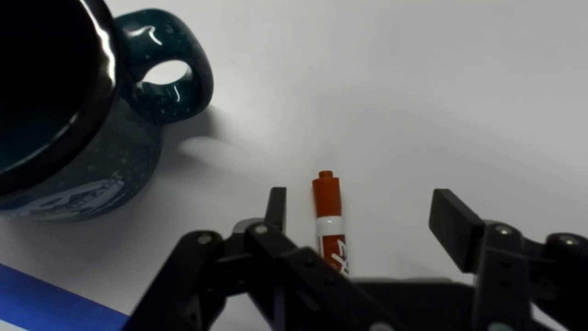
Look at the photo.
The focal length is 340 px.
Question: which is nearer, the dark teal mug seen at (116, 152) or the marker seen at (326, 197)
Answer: the dark teal mug

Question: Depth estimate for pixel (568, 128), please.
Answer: 10.2 inches

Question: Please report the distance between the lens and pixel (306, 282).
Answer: 3.4 inches

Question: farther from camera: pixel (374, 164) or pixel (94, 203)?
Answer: pixel (374, 164)

